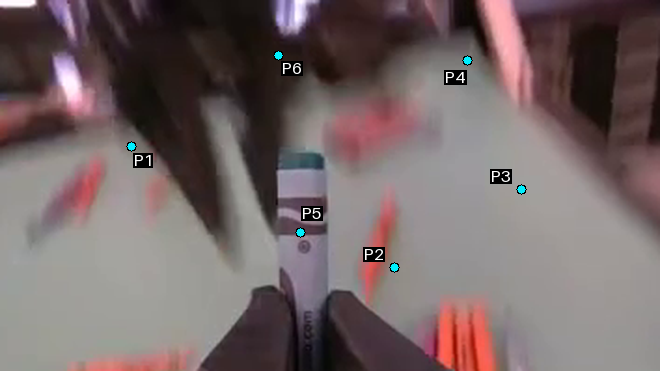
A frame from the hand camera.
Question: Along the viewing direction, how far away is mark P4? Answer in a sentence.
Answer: Along the camera's viewing axis, mark P4 is 65.8 cm out.

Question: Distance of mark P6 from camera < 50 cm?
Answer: Yes

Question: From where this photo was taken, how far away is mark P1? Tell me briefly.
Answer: Mark P1 appears at a camera distance of 64.3 cm.

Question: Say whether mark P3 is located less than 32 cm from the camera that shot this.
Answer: No

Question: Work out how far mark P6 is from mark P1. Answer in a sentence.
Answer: In the real scene, mark P6 and mark P1 are separated by 45.6 cm, point to point.

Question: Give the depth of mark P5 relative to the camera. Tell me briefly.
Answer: Mark P5 sits 11.7 cm from the camera.

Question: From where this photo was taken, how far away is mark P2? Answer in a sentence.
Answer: The distance between the lens and mark P2 is 40.7 cm.

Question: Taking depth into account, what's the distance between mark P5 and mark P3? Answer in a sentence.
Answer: The real-world distance between mark P5 and mark P3 is approximately 36.7 cm.

